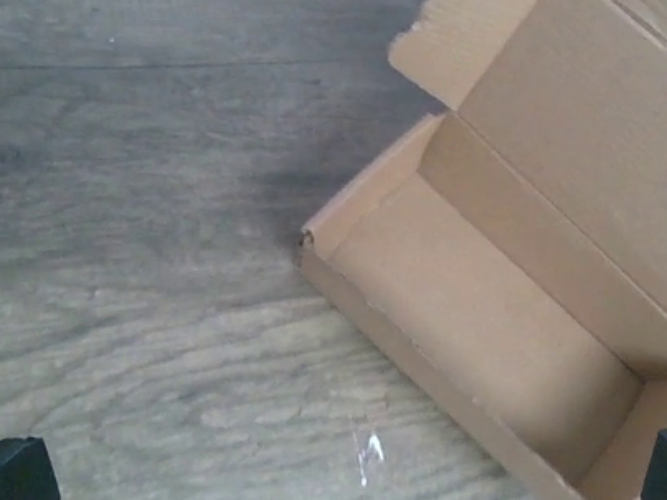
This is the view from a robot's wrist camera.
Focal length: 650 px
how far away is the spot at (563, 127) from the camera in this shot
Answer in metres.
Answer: Looks like 0.281 metres.
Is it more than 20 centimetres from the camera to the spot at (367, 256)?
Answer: yes
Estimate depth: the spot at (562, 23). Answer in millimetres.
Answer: Close to 253 millimetres.
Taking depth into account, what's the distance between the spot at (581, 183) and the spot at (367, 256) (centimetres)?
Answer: roughly 11.5 centimetres
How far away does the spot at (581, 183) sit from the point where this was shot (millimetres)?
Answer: Around 294 millimetres.
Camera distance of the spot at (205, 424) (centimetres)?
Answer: 29.6 centimetres.
